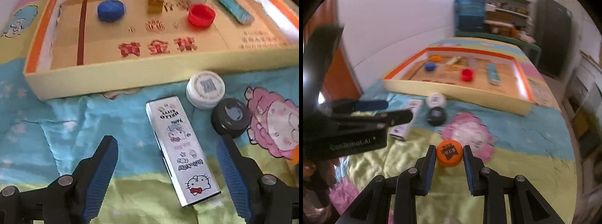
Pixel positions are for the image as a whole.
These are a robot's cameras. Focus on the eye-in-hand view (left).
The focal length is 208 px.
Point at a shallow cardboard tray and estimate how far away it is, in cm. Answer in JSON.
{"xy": [171, 73], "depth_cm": 16.3}
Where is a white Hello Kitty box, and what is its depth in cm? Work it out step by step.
Position in the image: (183, 150)
Edge pixels: (163, 156), (199, 142)
Span in the image = √((199 - 163)² + (156 - 142)²) = 39 px
Actual span ≈ 2.5 cm
Depth = focal length × actual span / span in the image = 208 × 2.5 / 39 = 13.3 cm
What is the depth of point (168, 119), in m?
0.143
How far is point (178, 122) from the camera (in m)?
0.142
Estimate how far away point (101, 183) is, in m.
0.085
